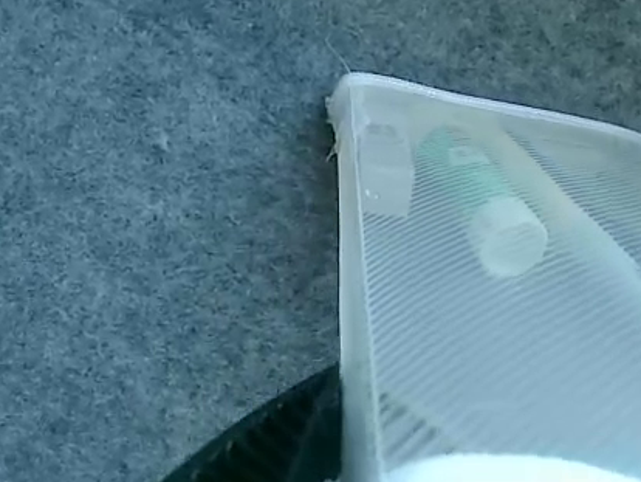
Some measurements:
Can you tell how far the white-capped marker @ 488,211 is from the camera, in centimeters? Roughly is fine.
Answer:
24 cm or so.
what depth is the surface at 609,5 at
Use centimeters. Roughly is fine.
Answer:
Approximately 28 cm.
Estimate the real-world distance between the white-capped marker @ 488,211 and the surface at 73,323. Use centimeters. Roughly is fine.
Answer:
The distance is about 15 cm.
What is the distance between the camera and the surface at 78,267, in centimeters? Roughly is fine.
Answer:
I'd estimate 26 cm.
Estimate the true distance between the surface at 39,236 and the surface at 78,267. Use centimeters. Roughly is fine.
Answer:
Straight line: 2 cm.
